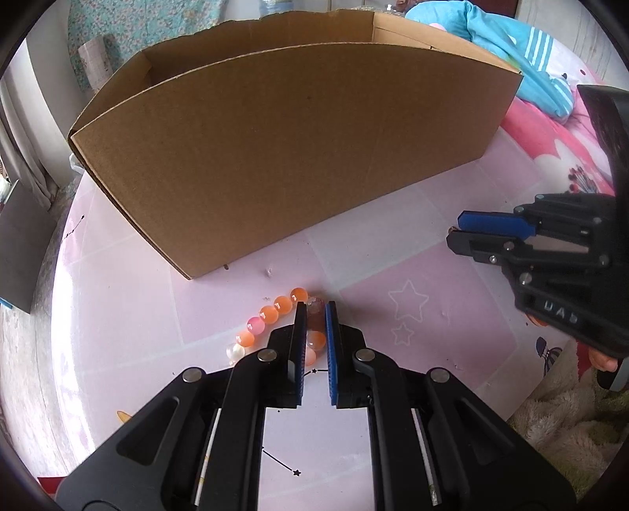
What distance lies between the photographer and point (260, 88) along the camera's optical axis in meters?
0.062

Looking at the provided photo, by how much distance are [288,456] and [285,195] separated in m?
0.134

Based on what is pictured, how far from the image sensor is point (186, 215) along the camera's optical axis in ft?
0.302

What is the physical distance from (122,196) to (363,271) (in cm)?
12.7

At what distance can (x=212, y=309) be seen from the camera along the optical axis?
0.127 meters

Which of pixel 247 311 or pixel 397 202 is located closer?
pixel 247 311

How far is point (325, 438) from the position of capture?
9.4cm

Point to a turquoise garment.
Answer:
(511, 43)

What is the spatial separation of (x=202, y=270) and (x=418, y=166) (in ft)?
0.517

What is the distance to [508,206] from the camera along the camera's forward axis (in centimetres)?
16.9

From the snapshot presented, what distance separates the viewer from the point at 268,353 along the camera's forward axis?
77 millimetres

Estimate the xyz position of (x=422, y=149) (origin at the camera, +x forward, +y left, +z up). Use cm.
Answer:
(13.6, -6.8, 6.5)

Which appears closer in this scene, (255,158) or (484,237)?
(255,158)

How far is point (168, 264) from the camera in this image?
0.139 m

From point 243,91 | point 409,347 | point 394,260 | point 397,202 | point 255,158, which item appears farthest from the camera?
point 397,202

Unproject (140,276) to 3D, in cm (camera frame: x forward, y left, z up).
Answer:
(13.3, 12.0, -1.8)

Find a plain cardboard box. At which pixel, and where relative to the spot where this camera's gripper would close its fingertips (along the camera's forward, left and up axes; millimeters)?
(298,157), offset (-34, 7, 74)

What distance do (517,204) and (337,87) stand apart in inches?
8.33

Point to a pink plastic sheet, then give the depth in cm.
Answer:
(432, 275), 13.8 cm

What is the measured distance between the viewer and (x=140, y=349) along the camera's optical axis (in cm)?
11.1
